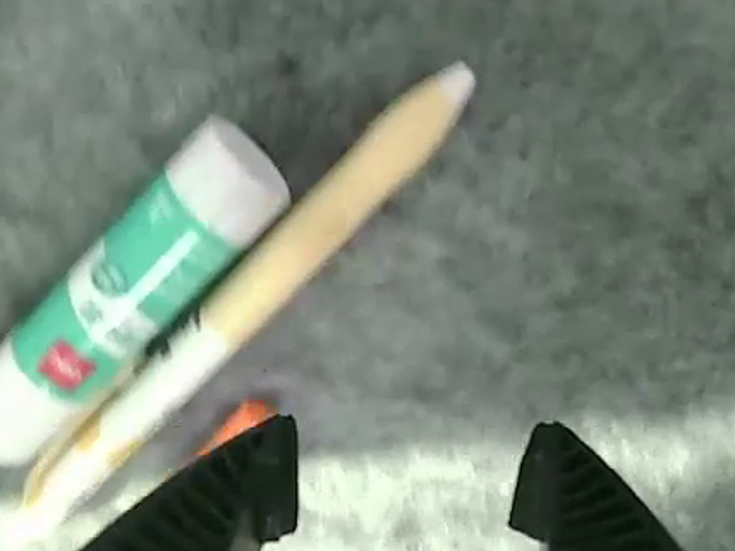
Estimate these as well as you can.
Question: What distance separates the spot at 35,138 from the spot at 335,153? In cm, please. No need to be exact. Say it as you would aloud.
Answer: six centimetres

Question: At what distance from the camera does the green-and-white glue stick seen at 126,313 appear? In cm, please. No need to be exact. Say it as you would aloud.
Answer: fifteen centimetres

Question: I want to know how far the spot at 589,218 is from the camera. In cm, please. No need to be exact. Say it as you would aloud.
Answer: fifteen centimetres

Question: Please report the distance between the lens and the cream pen seen at 313,224. In cm, please. No need to be exact. Say it as you would aloud.
Answer: fifteen centimetres

